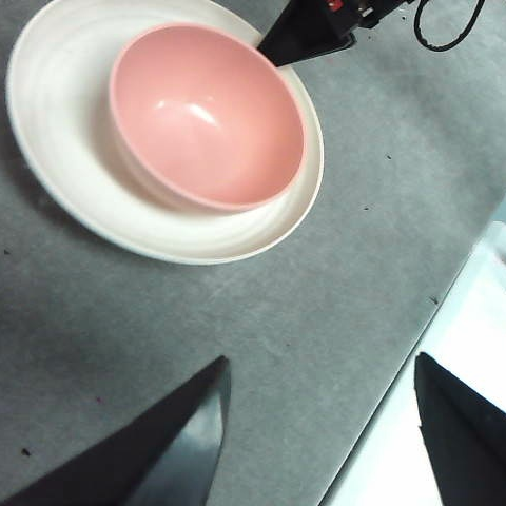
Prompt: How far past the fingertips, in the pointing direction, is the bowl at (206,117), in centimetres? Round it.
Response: Close to 30 centimetres.

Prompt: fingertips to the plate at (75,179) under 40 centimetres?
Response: Yep.

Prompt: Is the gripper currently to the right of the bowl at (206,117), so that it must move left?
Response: Yep.

